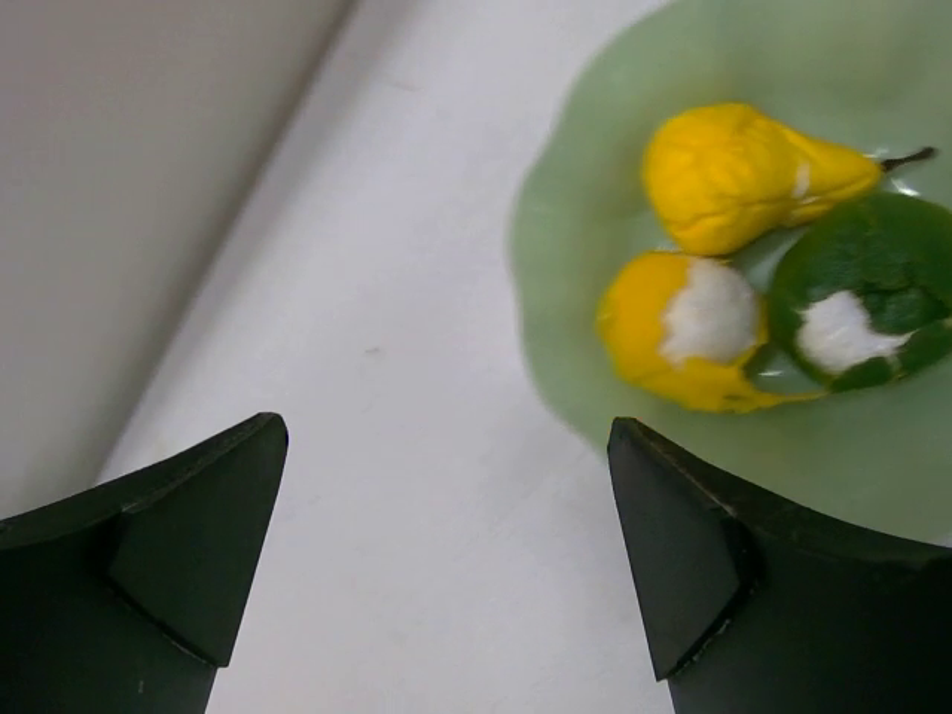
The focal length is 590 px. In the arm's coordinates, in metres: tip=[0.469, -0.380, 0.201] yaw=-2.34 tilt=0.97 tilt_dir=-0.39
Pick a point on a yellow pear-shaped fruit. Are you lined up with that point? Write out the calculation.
Yellow pear-shaped fruit: pixel (682, 323)
Spot straight below the gripper: (590, 397)
Error right in the picture ≈ 0.042 m
Error up in the picture ≈ 0.031 m
Picture right, in the arm's axes = (cos(yaw), sin(yaw)) = (cos(-2.34), sin(-2.34)) = (-0.696, -0.718)
Picture up, in the arm's axes = (-sin(yaw), cos(yaw)) = (0.718, -0.696)
Move = error right · picture right + error up · picture up = 0.042 · (-0.696, -0.718) + 0.031 · (0.718, -0.696) = (-0.007, -0.052) m
Target = tip + move = (0.469, -0.380) + (-0.007, -0.052) = (0.462, -0.432) m
Distance to move = √((-0.007)² + (-0.052)²) = 0.052 m
Lined up (within 0.02 m)? 0.052 ≥ 0.02, so no
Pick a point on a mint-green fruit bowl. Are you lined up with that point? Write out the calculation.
Mint-green fruit bowl: pixel (854, 73)
Spot straight below the gripper: (590, 397)
Error right in the picture ≈ 0.100 m
Error up in the picture ≈ 0.126 m
Picture right, in the arm's axes = (cos(yaw), sin(yaw)) = (cos(-2.34), sin(-2.34)) = (-0.696, -0.718)
Picture up, in the arm's axes = (-sin(yaw), cos(yaw)) = (0.718, -0.696)
Move = error right · picture right + error up · picture up = 0.100 · (-0.696, -0.718) + 0.126 · (0.718, -0.696) = (0.021, -0.159) m
Target = tip + move = (0.469, -0.380) + (0.021, -0.159) = (0.490, -0.539) m
Distance to move = √(0.021² + (-0.159)²) = 0.160 m
Lined up (within 0.02 m)? 0.160 ≥ 0.02, so no
